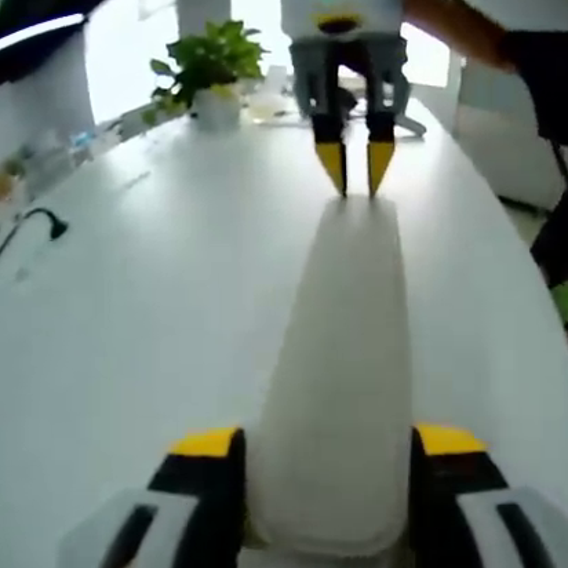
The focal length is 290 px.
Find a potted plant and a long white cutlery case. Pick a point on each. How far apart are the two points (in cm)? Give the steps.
Potted plant: pixel (214, 72), depth ≈ 61.0 cm
Long white cutlery case: pixel (341, 389), depth ≈ 10.9 cm
Gap in the image plane ≈ 80.9 cm
Depth gap = 61.0 − 10.9 = 50.1 cm
Straight-line distance = √(gap in the image plane² + depth gap²) = √(80.9² + 50.1²) = 95.2 cm
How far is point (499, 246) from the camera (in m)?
0.236
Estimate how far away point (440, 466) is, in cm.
7.5
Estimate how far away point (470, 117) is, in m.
1.573
